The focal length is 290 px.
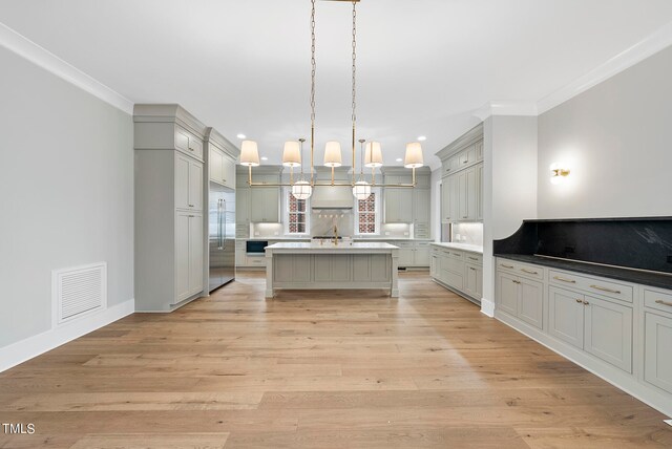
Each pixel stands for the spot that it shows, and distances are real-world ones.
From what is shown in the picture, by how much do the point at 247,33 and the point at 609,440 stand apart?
377cm

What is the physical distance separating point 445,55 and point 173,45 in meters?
2.49

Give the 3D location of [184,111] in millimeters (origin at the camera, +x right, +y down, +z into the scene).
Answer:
(-2152, -1601, 4113)

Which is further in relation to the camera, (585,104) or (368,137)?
(368,137)

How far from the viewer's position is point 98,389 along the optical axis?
7.16 feet

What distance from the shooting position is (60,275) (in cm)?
291

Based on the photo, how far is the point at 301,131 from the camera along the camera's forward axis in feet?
16.3

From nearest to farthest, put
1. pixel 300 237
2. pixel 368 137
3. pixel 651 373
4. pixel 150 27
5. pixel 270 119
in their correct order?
1. pixel 651 373
2. pixel 150 27
3. pixel 270 119
4. pixel 368 137
5. pixel 300 237

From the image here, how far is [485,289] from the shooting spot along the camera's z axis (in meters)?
4.06

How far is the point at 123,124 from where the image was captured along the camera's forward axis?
3.79 metres

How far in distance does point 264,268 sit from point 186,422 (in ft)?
19.8

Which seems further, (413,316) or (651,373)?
(413,316)

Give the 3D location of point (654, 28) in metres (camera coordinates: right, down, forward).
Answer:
(2.56, -1.57, 2.33)

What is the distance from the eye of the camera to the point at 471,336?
10.6 ft

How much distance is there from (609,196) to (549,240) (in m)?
0.88

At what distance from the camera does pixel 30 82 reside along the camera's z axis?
8.69ft

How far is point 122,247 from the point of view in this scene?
12.4ft

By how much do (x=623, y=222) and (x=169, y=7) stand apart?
429 centimetres

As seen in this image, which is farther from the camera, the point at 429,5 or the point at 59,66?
the point at 59,66

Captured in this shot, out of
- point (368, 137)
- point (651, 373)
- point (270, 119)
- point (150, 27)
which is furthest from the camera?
point (368, 137)

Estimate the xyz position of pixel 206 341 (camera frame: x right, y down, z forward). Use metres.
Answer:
(-1.38, 1.24, 3.08)

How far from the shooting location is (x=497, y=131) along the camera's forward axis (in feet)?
12.6

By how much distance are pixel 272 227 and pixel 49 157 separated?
555 centimetres
